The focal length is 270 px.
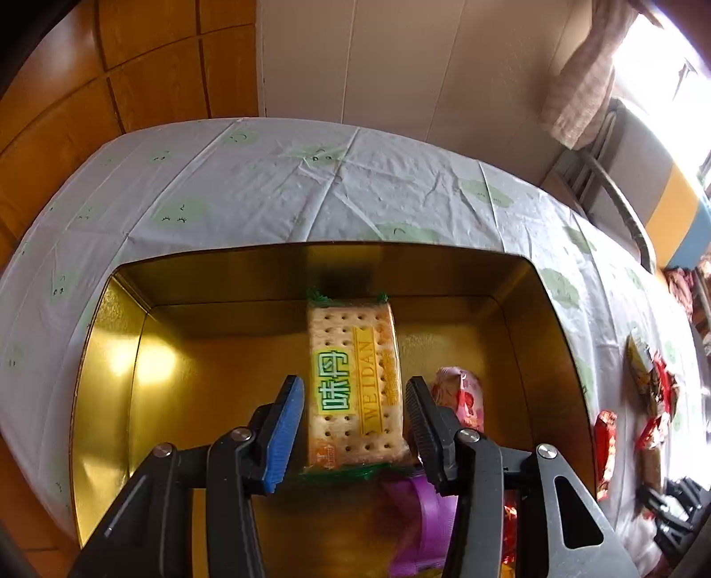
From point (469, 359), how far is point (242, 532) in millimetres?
165

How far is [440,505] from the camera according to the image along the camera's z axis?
98 mm

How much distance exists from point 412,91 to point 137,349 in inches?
47.92

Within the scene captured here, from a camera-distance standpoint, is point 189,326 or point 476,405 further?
point 189,326

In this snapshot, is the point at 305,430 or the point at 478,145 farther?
the point at 478,145

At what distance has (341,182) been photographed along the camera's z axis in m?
0.240

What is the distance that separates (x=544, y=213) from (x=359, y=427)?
33.4cm

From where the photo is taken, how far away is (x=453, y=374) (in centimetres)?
12.9

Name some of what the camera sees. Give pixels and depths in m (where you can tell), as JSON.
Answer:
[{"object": "pink packet", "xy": [461, 396], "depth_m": 0.123}, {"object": "open gold-lined tin", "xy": [110, 356]}, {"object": "cracker packet", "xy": [356, 377], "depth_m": 0.136}]

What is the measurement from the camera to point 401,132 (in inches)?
40.22

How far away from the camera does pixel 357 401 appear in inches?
5.14

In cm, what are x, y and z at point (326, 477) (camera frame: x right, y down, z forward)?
(-1.4, 8.6, 12.2)

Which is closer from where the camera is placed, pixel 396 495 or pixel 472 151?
pixel 396 495

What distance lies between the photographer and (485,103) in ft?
2.547

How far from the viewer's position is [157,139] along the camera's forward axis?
0.292 metres

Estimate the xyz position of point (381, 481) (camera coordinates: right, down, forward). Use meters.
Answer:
(0.015, 0.093, 0.128)

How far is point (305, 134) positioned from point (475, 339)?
0.302 metres

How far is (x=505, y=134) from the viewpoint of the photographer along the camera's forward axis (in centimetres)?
86.4
